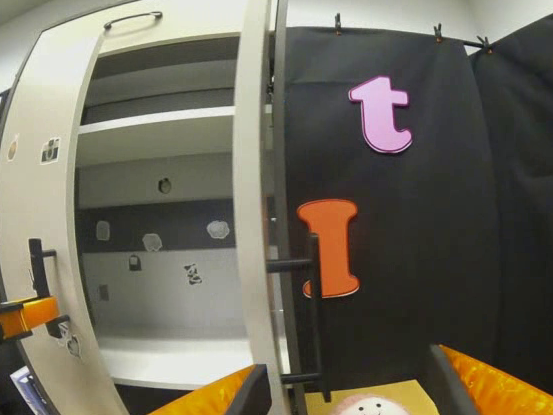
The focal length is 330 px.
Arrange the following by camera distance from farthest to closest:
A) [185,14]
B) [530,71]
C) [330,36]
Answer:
1. [330,36]
2. [530,71]
3. [185,14]

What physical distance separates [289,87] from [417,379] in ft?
1.65

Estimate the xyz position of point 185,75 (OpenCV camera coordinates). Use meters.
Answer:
(-0.092, -0.142, 0.275)

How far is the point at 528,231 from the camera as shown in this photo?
32.4cm

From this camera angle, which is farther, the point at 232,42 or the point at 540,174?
the point at 540,174

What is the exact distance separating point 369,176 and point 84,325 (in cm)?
36.2

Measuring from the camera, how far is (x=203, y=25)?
0.20 meters

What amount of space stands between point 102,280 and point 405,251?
1.249 feet

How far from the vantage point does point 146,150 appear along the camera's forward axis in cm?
29.1

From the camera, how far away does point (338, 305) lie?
1.284 feet

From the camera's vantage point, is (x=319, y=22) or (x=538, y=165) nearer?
(x=538, y=165)

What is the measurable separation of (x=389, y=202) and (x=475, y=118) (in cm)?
19.6

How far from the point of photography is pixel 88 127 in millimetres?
206

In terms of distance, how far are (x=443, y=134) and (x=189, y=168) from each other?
333 mm

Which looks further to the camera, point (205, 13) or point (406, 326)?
point (406, 326)

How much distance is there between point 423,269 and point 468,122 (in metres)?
0.25

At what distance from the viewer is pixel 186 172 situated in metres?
0.34

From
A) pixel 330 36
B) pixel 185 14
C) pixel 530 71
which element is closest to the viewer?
pixel 185 14

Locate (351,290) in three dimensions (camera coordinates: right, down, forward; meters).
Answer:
(0.095, 0.122, 0.393)

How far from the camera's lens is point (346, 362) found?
0.39m

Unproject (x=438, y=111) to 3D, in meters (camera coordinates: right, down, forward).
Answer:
(0.221, -0.160, 0.393)

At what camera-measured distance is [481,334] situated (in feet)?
1.20

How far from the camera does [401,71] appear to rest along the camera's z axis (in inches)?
15.82
